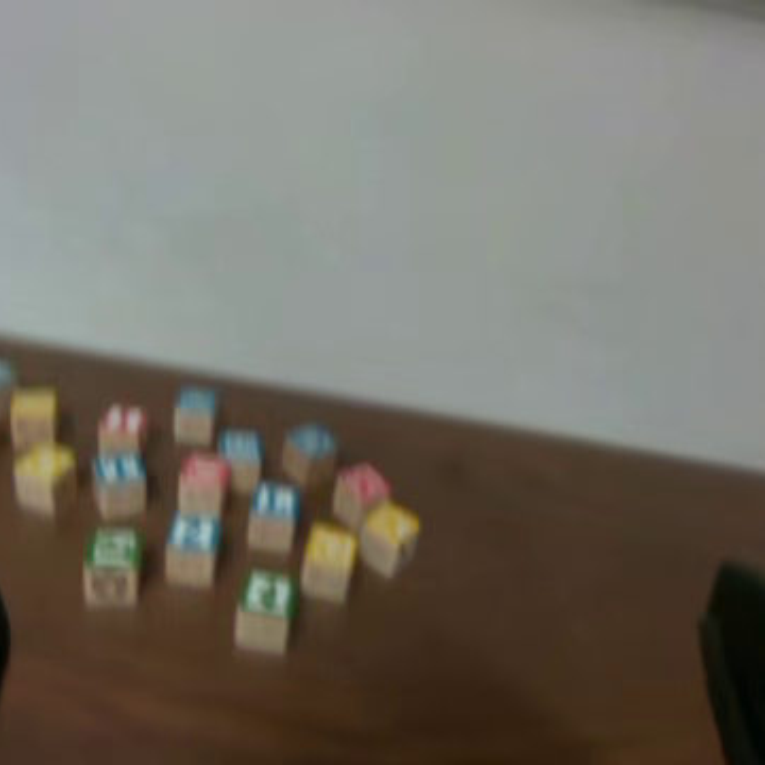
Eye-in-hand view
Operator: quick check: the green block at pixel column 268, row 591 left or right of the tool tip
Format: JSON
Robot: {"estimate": "left"}
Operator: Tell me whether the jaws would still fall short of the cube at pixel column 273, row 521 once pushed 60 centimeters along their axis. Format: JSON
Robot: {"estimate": false}
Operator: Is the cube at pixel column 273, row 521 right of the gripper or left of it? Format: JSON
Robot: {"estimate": "left"}
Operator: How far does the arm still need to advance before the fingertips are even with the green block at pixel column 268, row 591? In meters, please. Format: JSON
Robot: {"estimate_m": 0.243}
